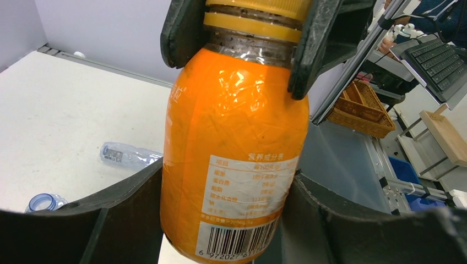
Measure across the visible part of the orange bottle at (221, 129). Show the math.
True span ≈ 5.6 cm
Edge pixels: (165, 126), (306, 135)
Apparent span = sqrt((306 - 165)^2 + (135 - 126)^2) = 141 px
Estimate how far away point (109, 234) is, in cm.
7.0
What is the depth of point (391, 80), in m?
1.296
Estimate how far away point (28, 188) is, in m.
0.510
